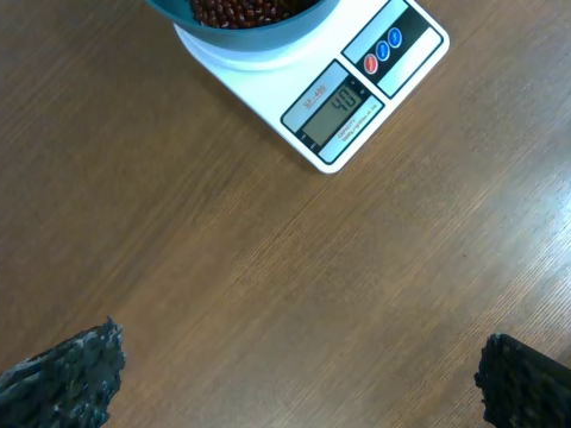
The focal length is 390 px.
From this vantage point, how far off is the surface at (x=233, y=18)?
29.6 cm

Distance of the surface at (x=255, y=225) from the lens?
32.8 cm

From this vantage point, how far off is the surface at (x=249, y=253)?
32.7 cm

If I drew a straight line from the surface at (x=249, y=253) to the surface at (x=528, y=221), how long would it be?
23.3 cm

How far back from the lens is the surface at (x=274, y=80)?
31.0 cm

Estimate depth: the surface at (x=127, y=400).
32.9 cm

